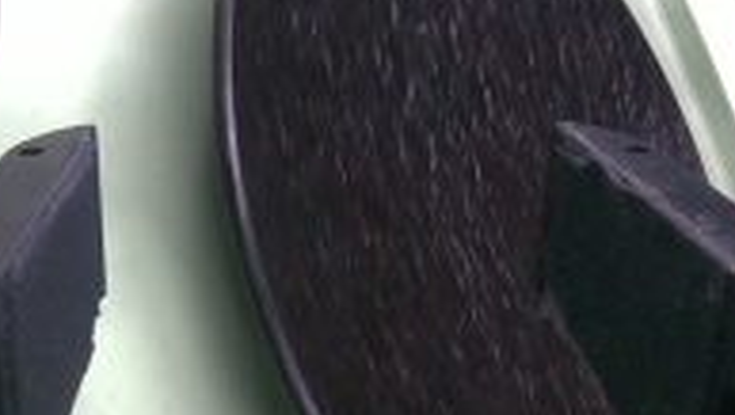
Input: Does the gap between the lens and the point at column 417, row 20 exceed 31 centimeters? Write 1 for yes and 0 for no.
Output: 0
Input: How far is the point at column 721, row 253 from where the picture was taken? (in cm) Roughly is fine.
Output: Maybe 8 centimeters.
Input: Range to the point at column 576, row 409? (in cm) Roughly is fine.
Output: Maybe 22 centimeters.
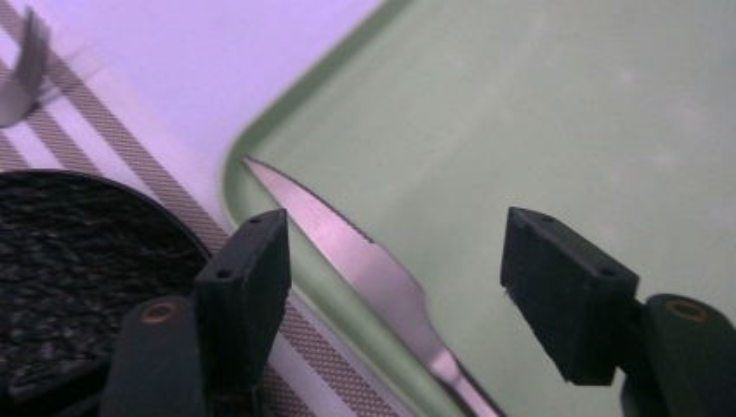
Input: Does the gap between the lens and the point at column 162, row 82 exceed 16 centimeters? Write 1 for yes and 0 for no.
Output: 1
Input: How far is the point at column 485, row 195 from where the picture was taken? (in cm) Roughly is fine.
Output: Maybe 17 centimeters.
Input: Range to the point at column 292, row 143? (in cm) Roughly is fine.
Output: Maybe 18 centimeters.
